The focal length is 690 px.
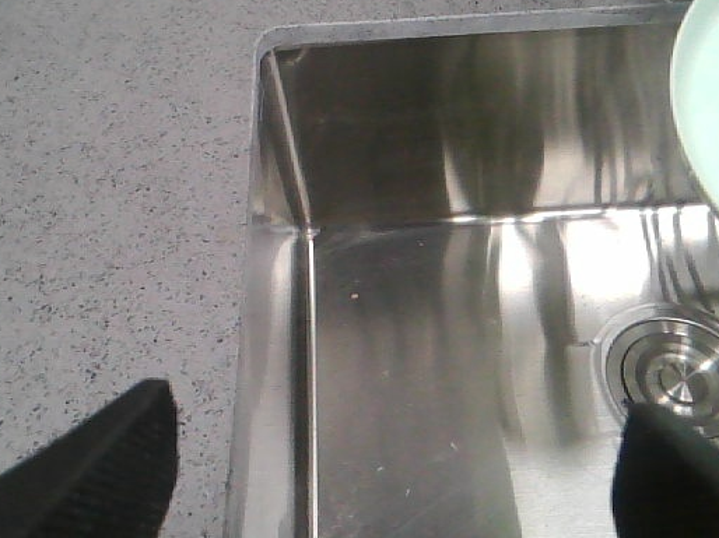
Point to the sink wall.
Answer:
(277, 285)

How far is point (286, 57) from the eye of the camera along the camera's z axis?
1.431 ft

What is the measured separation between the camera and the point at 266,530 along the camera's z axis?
0.294 m

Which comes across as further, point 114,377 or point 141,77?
point 141,77

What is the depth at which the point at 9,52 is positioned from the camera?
43.1cm

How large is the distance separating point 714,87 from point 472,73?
0.605 ft

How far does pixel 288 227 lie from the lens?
1.631ft

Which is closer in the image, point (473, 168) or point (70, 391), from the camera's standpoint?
point (70, 391)

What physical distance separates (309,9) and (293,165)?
125 millimetres

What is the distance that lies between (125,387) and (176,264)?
0.213ft

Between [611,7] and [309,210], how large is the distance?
25.6cm

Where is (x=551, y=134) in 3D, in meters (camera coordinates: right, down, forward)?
(0.148, -0.104, 0.530)

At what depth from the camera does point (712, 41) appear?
0.308m

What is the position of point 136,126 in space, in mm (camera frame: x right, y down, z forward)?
(-126, -81, 391)

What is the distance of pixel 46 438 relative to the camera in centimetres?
28.9

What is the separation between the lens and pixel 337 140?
1.681ft

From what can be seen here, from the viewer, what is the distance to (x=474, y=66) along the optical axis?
0.452 m

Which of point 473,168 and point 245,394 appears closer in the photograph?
point 245,394
